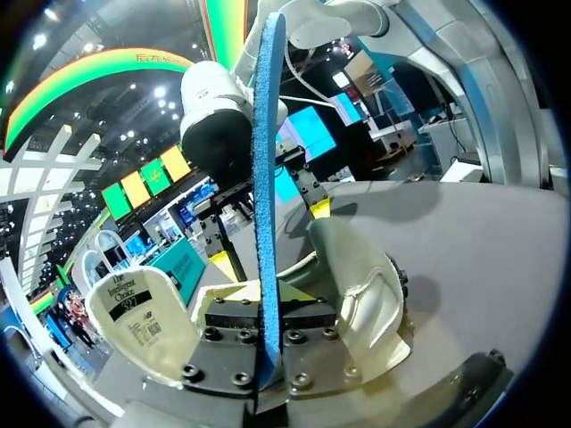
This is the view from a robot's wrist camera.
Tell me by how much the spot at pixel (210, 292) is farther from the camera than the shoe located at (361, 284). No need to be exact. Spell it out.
Four centimetres
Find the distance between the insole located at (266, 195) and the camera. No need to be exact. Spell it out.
Seven centimetres
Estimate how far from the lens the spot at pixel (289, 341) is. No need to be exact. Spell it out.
Six centimetres
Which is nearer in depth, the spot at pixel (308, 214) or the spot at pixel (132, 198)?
The spot at pixel (308, 214)
